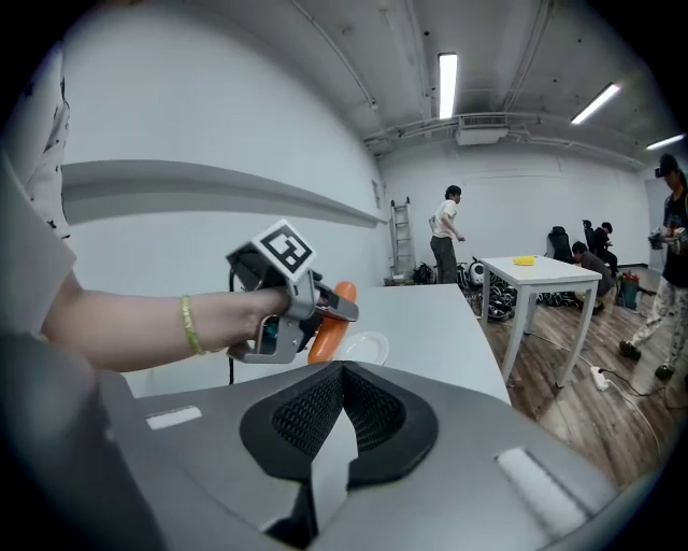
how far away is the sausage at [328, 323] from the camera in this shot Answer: Depth: 23.8 cm.
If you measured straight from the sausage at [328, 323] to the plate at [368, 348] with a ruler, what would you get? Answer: Roughly 19.2 cm.
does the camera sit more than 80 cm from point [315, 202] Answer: yes
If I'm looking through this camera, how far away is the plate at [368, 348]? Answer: I'd estimate 37.7 cm.
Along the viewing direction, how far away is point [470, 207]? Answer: Approximately 264.4 cm.
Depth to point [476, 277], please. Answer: Its depth is about 233.7 cm.
